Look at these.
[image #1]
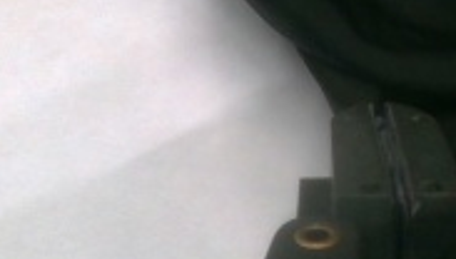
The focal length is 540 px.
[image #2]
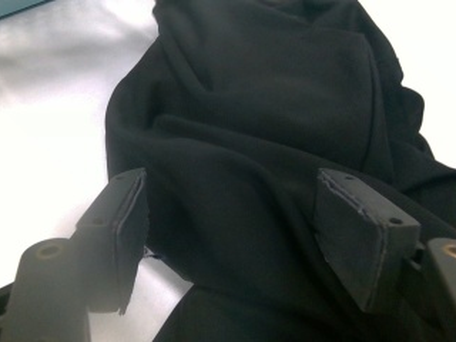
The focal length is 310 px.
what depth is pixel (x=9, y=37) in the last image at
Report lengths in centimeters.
about 23 centimetres
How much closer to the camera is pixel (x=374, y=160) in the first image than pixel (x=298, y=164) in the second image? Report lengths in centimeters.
6 centimetres
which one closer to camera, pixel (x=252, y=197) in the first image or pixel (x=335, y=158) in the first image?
pixel (x=335, y=158) in the first image
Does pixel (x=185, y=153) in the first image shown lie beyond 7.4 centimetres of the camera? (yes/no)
yes
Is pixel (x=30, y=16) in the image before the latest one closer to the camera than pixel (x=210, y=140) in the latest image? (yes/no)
yes
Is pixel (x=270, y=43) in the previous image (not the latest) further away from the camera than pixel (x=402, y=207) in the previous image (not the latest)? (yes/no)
yes
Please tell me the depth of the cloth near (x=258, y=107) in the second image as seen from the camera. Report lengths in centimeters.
about 17 centimetres
